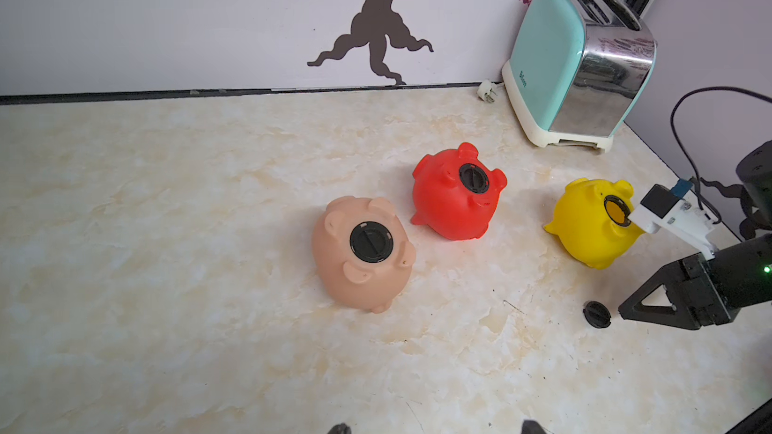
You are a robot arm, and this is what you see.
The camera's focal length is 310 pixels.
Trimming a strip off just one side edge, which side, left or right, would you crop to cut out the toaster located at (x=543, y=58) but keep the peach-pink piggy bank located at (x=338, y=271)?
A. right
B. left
A.
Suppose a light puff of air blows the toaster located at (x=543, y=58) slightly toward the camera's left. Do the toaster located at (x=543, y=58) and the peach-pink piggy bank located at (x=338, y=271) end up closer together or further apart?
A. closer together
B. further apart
A.
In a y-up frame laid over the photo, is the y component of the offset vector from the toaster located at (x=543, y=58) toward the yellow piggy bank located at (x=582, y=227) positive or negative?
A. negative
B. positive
A.
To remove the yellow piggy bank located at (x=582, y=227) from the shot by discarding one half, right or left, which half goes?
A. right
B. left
A.
